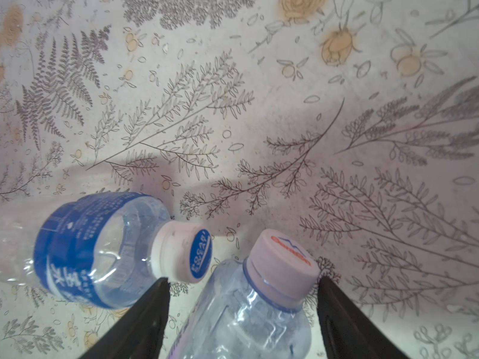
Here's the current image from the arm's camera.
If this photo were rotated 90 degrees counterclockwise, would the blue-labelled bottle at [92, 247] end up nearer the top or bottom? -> Bottom.
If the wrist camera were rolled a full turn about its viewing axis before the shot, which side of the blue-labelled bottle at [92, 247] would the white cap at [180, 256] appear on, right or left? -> Right.
